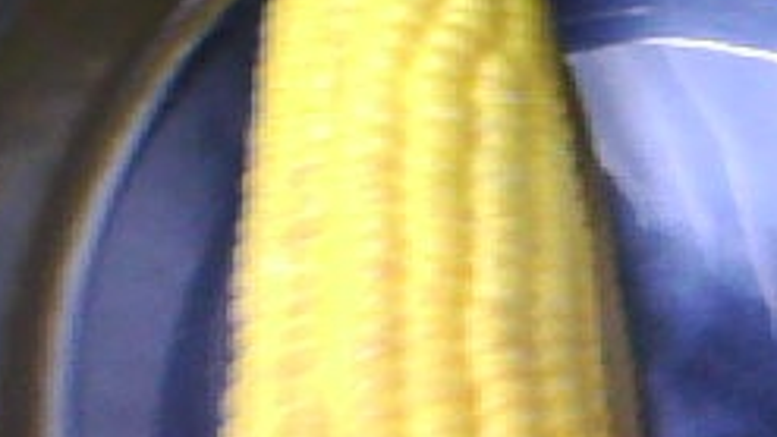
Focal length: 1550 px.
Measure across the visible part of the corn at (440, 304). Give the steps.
Real size ≈ 5.3 cm
Endpoints: (231, 304), (618, 304)
Size in the image = 618 - 231 = 387 px
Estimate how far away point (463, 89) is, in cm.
20.7
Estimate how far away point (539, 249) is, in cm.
20.1
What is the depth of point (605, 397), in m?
0.205
